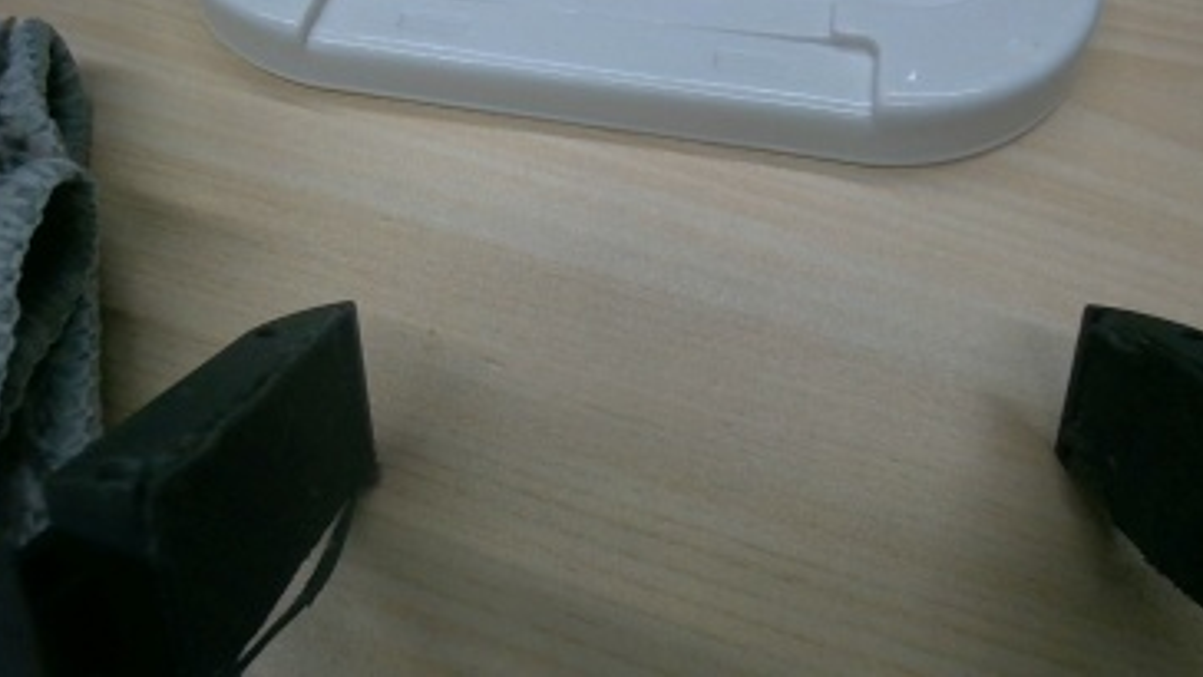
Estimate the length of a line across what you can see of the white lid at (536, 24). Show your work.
Real size ≈ 14.7 cm
Opposite edges: (213, 24), (1092, 24)
Apparent size = 1092 − 213 = 879 px
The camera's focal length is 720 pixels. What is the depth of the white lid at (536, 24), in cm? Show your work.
Distance from the camera = focal length × real size / apparent size = 720 × 14.7 / 879 = 12.0 cm
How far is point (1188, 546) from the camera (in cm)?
6.9
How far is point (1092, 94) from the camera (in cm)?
12.4
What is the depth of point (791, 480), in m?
0.095
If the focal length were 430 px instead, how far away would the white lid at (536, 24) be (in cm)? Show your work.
Distance from the camera = focal length × real size / apparent size = 430 × 14.7 / 879 = 7.2 cm
